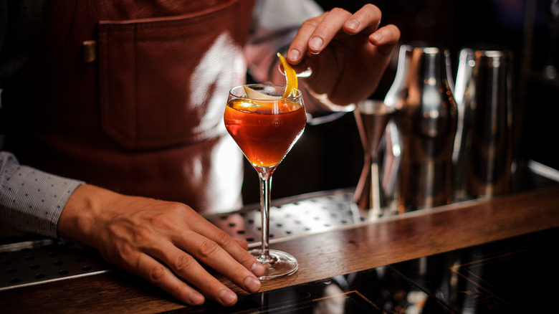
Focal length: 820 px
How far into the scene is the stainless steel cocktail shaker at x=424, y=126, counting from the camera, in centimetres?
93.0

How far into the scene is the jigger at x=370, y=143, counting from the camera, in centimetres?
92.9

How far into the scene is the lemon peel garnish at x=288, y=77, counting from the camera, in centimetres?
77.2

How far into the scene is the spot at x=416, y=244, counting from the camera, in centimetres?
83.4

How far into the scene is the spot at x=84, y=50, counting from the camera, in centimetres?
91.7

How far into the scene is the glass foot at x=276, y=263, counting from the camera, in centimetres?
77.4

